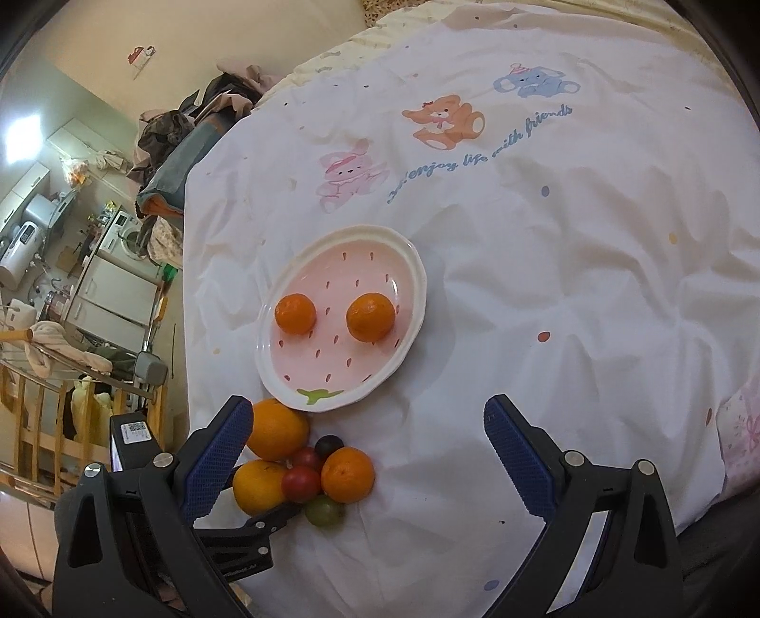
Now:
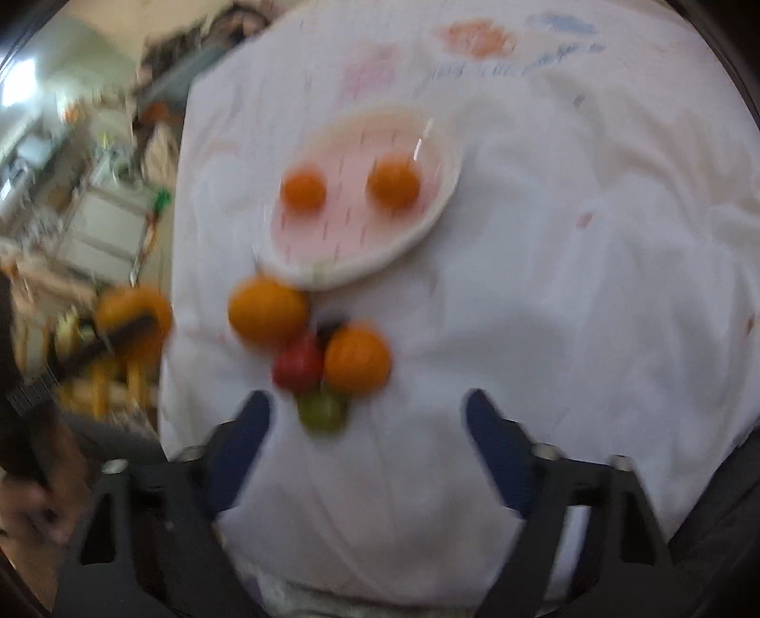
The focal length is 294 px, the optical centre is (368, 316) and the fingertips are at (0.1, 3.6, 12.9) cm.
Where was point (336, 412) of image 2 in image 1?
[334, 512]
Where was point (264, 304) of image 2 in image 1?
[270, 422]
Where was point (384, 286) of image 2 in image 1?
[368, 412]
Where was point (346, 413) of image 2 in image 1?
[342, 513]
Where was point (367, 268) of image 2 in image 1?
[353, 397]
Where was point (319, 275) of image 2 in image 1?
[314, 400]
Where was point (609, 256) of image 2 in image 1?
[561, 374]
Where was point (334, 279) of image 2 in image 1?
[326, 404]
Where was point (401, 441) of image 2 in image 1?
[385, 537]
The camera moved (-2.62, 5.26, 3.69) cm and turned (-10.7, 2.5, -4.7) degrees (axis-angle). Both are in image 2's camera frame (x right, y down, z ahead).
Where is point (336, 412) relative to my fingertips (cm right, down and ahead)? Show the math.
Same point in image 1: (334, 512)
Lens distortion: too large to triangulate
Estimated depth ≈ 17.3 cm
Right of the camera ≈ -2.0 cm
Down from the camera ≈ 5.9 cm
Offset = (right, down, depth) - fingertips = (-2.0, 5.9, 17.3) - (0.1, 3.6, 12.9) = (-2.1, 2.3, 4.4) cm
Would the fingertips close on that exact spot? no
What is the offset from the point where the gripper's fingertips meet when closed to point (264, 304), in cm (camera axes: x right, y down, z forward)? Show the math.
Same point in image 1: (270, 422)
Lens distortion: too large to triangulate
Estimated depth ≈ 19.8 cm
Right of the camera ≈ -7.3 cm
Down from the camera ≈ -0.9 cm
Offset = (right, down, depth) - fingertips = (-7.3, -0.9, 19.8) - (0.1, 3.6, 12.9) = (-7.4, -4.5, 6.9) cm
Would the fingertips close on that exact spot? no
